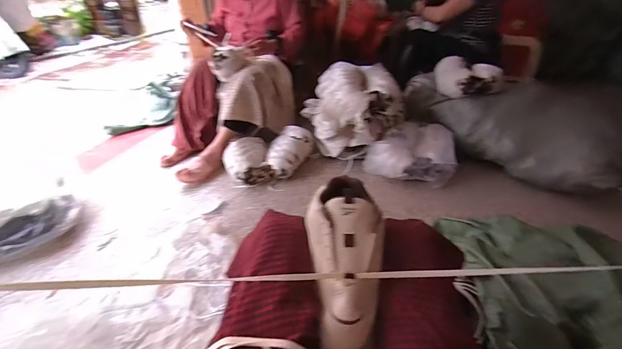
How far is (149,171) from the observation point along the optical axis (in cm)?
136.3

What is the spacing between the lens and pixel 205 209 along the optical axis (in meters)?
1.168

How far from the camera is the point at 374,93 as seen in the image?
1.264 m

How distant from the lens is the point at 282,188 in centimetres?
128.8

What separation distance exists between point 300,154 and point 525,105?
3.245 feet

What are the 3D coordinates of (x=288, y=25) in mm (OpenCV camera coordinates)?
(-102, -701, 1420)

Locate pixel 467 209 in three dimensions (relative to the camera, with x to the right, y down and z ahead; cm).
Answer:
(79.1, 17.4, 152.7)

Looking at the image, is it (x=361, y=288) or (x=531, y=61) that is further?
(x=531, y=61)

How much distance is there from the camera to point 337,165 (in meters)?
1.368

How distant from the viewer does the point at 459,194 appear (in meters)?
1.530

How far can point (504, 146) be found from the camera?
3.906 ft

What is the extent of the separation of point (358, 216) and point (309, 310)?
14.9cm

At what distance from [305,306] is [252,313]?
0.072 metres

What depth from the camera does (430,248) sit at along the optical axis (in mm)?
496

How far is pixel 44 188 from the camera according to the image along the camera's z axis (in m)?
1.151

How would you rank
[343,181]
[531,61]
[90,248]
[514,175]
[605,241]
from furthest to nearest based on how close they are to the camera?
1. [531,61]
2. [514,175]
3. [90,248]
4. [605,241]
5. [343,181]

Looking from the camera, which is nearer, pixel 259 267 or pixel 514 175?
pixel 259 267

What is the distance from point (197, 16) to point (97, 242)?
1.600m

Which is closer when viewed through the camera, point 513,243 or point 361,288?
point 361,288

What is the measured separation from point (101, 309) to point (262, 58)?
3.556 ft

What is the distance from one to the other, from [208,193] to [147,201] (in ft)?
0.782

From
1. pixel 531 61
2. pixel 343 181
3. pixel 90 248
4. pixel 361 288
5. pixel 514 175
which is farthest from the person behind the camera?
pixel 531 61

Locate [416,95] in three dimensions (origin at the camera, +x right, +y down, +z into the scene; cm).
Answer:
(52.9, -39.4, 150.9)
